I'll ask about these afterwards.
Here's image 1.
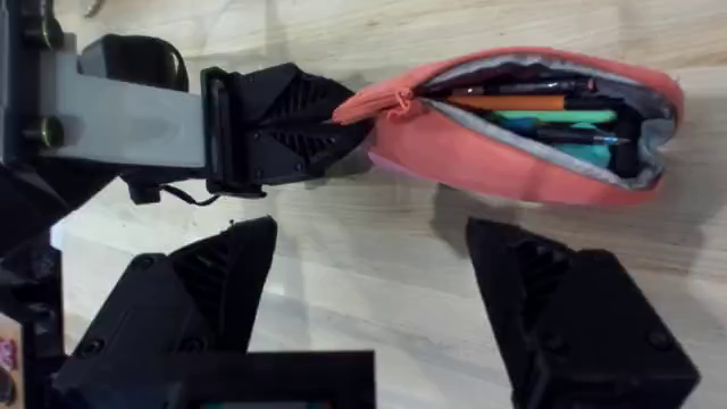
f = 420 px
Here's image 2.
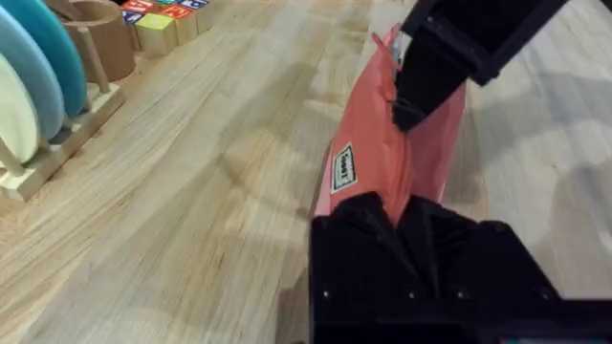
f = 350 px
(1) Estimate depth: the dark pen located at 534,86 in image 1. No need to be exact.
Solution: 11 in
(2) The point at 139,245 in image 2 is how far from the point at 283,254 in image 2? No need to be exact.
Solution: 4 in
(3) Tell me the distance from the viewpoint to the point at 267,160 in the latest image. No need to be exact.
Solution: 12 in
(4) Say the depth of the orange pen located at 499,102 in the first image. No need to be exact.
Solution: 11 in
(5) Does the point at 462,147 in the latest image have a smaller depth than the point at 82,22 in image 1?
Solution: yes
